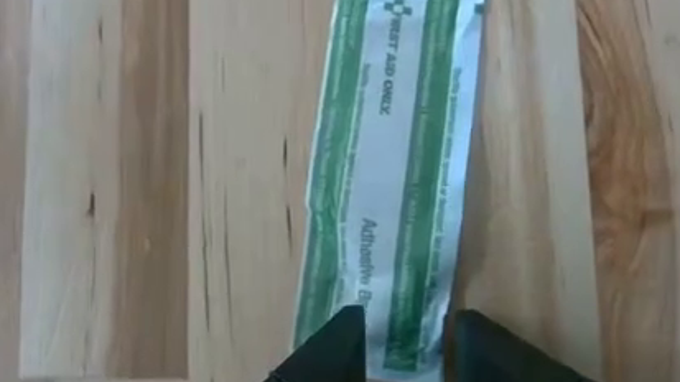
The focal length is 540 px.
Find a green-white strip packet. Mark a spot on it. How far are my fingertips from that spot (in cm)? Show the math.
Where the fingertips would meet: at (419, 338), depth ≈ 11.0 cm
Green-white strip packet: at (392, 127), depth ≈ 11.6 cm
Ahead = object depth - fingertip depth = 11.6 - 11.0 = 0.6 cm
Right of the fingertips ≈ -0.5 cm
Down from the fingertips ≈ -4.5 cm
Straight-line distance = √(ahead² + right² + down²) = √(0.6² + (-0.5)² + (-4.5)²) = 4.6 cm
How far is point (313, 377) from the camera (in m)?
0.07
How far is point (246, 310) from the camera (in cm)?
11.9
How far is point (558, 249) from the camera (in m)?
0.11
